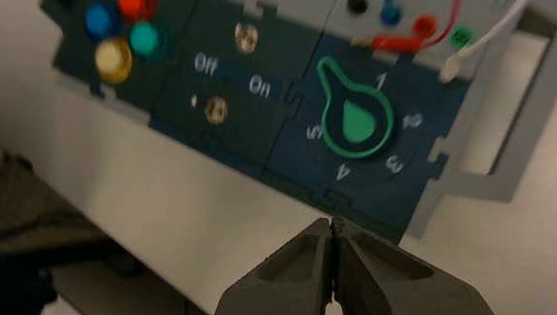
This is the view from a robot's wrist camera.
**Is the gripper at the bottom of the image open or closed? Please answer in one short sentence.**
The gripper is closed.

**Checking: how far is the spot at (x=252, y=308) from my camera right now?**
7.8 centimeters

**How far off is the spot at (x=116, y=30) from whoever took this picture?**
32.8 centimeters

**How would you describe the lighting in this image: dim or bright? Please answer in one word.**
Dim

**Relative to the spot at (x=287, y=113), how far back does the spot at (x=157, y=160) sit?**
12.9 centimeters

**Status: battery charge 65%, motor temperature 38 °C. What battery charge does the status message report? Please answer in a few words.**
65%

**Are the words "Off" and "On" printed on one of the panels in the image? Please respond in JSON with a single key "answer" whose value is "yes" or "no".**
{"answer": "yes"}

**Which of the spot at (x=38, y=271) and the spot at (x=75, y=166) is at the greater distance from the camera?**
The spot at (x=38, y=271)

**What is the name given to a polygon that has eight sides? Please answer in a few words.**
An octagon

